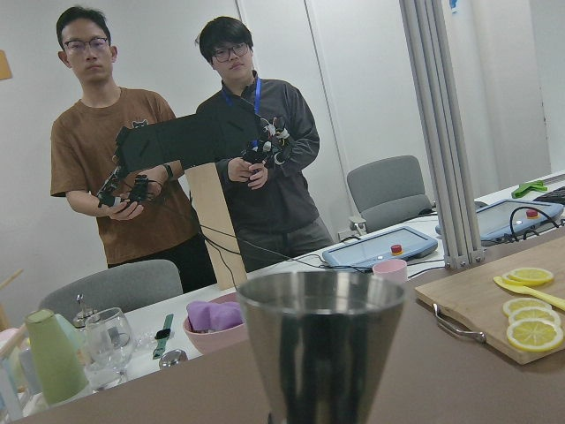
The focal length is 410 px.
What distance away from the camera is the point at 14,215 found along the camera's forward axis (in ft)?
7.480

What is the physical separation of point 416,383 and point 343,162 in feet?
7.644

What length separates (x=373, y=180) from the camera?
2371mm

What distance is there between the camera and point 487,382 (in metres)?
0.460

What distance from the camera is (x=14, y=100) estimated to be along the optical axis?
2222mm

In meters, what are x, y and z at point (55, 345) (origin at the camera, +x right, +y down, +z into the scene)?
(-0.382, 0.220, 0.687)

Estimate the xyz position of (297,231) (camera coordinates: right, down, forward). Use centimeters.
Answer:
(6.0, 7.1, 168.0)

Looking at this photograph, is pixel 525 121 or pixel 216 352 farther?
pixel 525 121

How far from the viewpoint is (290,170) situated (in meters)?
1.606

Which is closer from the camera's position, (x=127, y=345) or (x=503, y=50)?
(x=127, y=345)

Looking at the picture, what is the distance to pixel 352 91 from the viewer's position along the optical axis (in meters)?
2.703

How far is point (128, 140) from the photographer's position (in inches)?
46.50

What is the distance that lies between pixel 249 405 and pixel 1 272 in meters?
2.343

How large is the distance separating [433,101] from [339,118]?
2051 millimetres

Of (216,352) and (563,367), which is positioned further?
(216,352)

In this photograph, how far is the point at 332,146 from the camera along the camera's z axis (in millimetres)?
2711

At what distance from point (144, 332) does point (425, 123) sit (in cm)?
89.5

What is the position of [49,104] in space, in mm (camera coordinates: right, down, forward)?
(-1294, -609, 2271)

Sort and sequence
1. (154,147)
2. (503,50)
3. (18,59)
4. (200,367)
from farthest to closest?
(503,50)
(18,59)
(154,147)
(200,367)

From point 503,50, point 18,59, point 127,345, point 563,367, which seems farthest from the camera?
point 503,50

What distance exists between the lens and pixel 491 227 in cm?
114.5

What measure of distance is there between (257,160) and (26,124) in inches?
63.96

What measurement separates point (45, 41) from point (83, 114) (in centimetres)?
102.7
